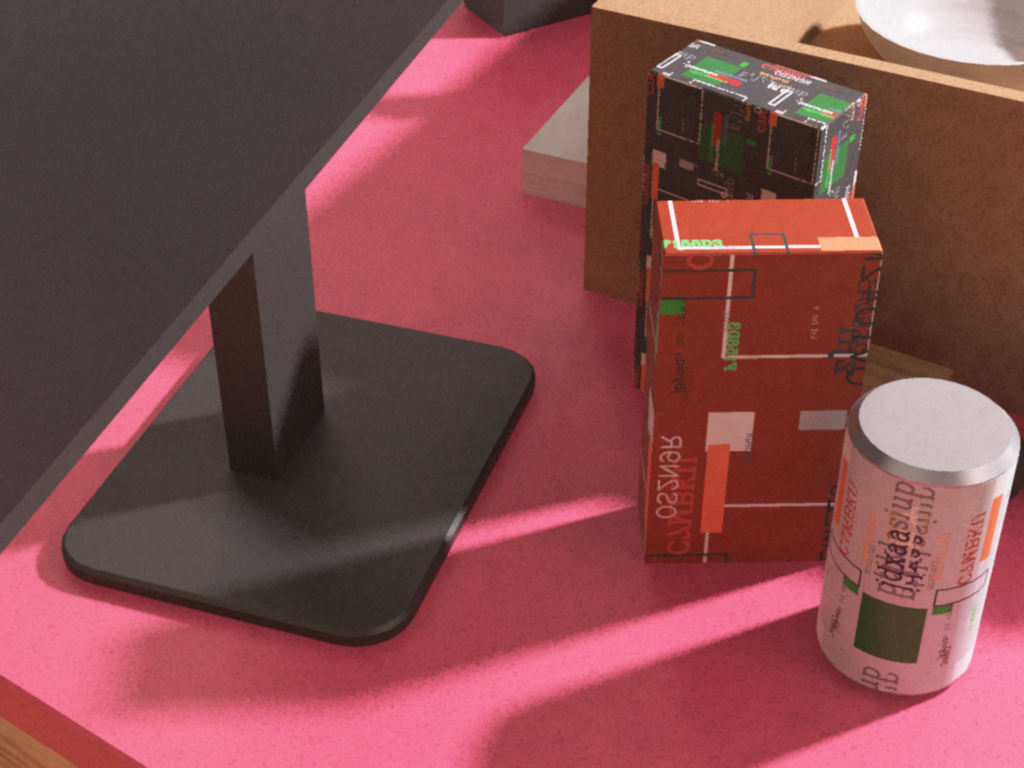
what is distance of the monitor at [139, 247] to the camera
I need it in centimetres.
Approximately 61.0 cm.
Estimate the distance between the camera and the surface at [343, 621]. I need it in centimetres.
73.2 cm from the camera.
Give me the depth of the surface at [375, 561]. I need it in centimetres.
76.2 cm or so.
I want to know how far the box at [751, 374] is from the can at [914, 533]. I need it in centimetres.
~10.0 cm
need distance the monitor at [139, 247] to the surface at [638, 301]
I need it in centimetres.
Close to 30.7 cm.
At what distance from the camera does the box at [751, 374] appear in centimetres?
It's 71.0 cm away.
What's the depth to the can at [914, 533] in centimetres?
It's 65.3 cm away.
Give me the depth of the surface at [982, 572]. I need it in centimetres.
Somewhere near 67.6 cm.
